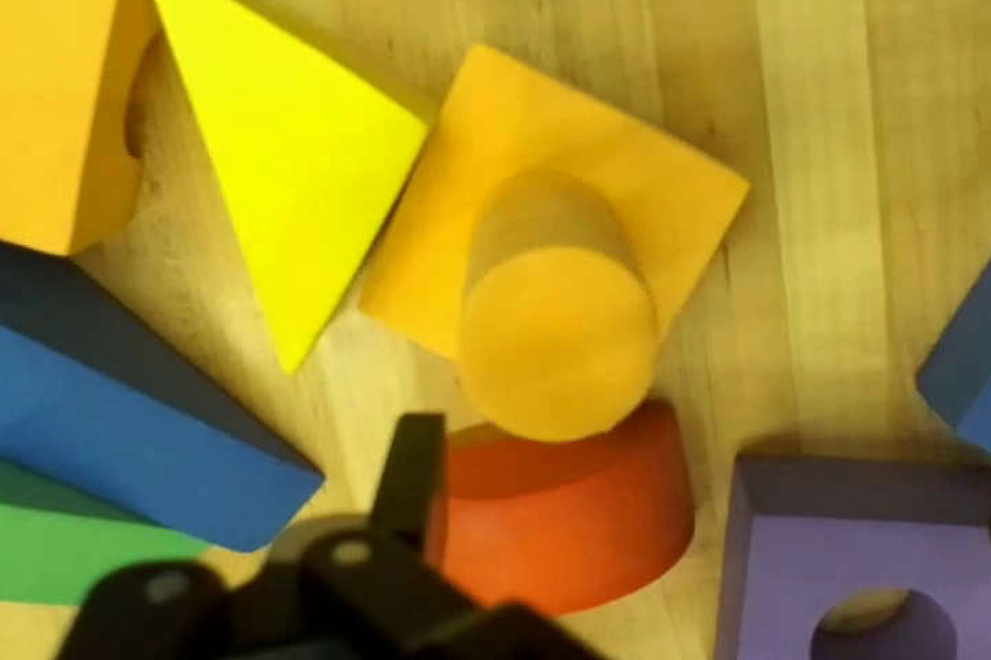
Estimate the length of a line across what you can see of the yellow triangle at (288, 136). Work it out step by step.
Physical span ≈ 4.6 cm
Opposite edges: (213, 163), (395, 100)
Span in the image = sqrt((395 - 213)^2 + (163 - 100)^2) = 193 px
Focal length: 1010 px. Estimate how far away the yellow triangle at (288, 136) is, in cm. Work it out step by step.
Depth = focal length * physical span / span in the image = 1010 * 4.6 / 193 = 24.1 cm
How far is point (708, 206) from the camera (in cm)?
24.7
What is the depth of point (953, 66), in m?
0.257
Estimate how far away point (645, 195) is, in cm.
24.7
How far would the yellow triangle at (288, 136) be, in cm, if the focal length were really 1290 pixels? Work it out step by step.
Depth = focal length * physical span / span in the image = 1290 * 4.6 / 193 = 30.7 cm
